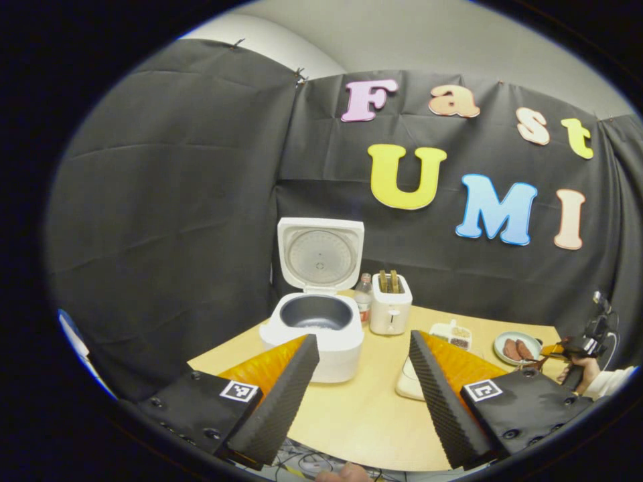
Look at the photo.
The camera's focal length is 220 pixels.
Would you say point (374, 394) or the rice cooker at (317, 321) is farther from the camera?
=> The rice cooker at (317, 321).
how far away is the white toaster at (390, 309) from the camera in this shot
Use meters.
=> 0.668 m.
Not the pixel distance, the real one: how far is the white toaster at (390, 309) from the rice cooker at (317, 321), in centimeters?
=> 25.8 cm.
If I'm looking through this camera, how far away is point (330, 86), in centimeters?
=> 98.8 cm.
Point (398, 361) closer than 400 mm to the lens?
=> No.
